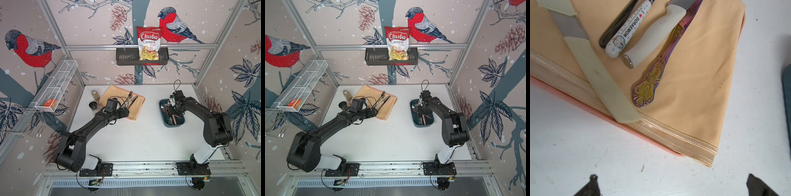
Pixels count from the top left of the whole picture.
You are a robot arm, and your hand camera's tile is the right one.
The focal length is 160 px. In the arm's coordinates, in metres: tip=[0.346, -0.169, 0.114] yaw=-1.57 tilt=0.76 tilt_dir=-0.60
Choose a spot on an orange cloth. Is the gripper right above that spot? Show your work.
Orange cloth: at (705, 61)
Going straight down, the gripper lands at: (633, 154)
Error right in the image ≈ 0.098 m
Error up in the image ≈ 0.117 m
Image right, in the arm's axes = (cos(yaw), sin(yaw)) = (cos(-1.57), sin(-1.57)) = (0.001, -1.000)
Image up, in the arm's axes = (-sin(yaw), cos(yaw)) = (1.000, 0.001)
Move = error right · image right + error up · image up = 0.098 · (0.001, -1.000) + 0.117 · (1.000, 0.001) = (0.117, -0.098) m
Goal = tip + move = (0.346, -0.169) + (0.117, -0.098) = (0.463, -0.267) m
Distance to move = √(0.117² + (-0.098)²) = 0.153 m
Lined up (within 0.02 m)? 0.153 ≥ 0.02, so no
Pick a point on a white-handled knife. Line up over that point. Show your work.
White-handled knife: at (657, 31)
Going straight down, the gripper lands at: (633, 154)
Error right in the image ≈ 0.018 m
Error up in the image ≈ 0.135 m
Image right, in the arm's axes = (cos(yaw), sin(yaw)) = (cos(-1.57), sin(-1.57)) = (0.001, -1.000)
Image up, in the arm's axes = (-sin(yaw), cos(yaw)) = (1.000, 0.001)
Move = error right · image right + error up · image up = 0.018 · (0.001, -1.000) + 0.135 · (1.000, 0.001) = (0.135, -0.018) m
Goal = tip + move = (0.346, -0.169) + (0.135, -0.018) = (0.481, -0.187) m
Distance to move = √(0.135² + (-0.018)²) = 0.136 m
Lined up before moving (within 0.02 m)? 0.136 ≥ 0.02, so no
